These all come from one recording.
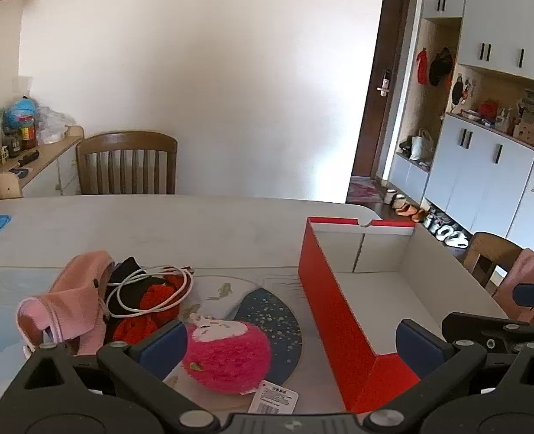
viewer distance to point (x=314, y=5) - 118.4 centimeters
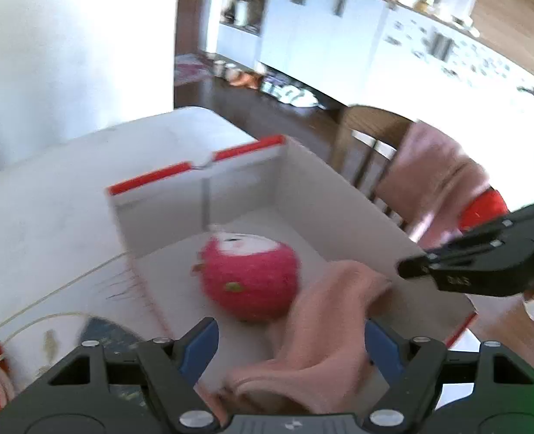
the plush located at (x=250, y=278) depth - 25.3 centimeters
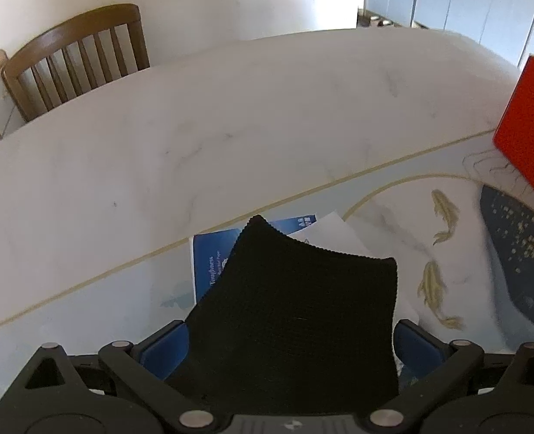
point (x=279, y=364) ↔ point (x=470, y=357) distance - 8.2 centimeters
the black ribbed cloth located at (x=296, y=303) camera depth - 14.2 centimeters
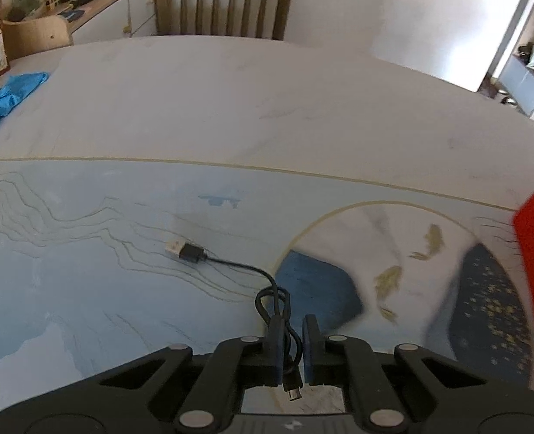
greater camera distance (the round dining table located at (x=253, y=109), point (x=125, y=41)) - point (x=125, y=41)
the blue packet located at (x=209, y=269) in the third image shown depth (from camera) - 17.1 centimeters
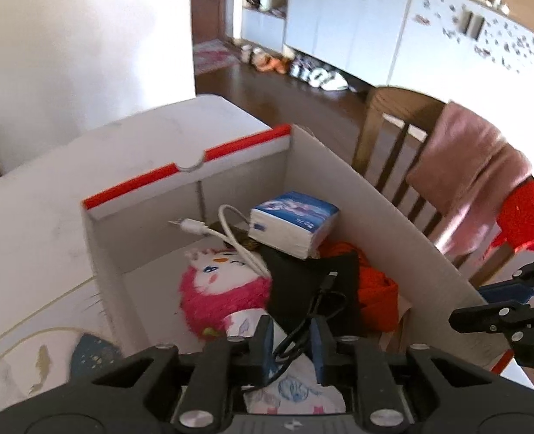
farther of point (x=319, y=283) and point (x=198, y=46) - point (x=198, y=46)
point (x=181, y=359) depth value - 8.4 centimeters
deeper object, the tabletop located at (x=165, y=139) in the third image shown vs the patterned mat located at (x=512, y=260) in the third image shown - the tabletop
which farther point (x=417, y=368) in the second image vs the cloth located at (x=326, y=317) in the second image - the cloth located at (x=326, y=317) in the second image
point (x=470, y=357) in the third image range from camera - 7.3 centimeters
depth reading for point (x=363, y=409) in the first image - 29.8 centimeters
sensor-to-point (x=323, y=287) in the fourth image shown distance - 23.1 centimeters
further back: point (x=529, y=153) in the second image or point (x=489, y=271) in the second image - point (x=529, y=153) in the second image
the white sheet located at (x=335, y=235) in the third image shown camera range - 16.5 centimeters
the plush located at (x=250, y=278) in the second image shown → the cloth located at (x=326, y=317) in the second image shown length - 6.7 centimeters
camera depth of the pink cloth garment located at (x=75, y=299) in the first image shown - 30.2 centimeters
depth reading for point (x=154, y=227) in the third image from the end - 22.7 centimeters
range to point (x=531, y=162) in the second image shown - 124.7 centimeters
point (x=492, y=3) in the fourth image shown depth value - 78.6 centimeters
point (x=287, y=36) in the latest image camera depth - 230.8 centimeters
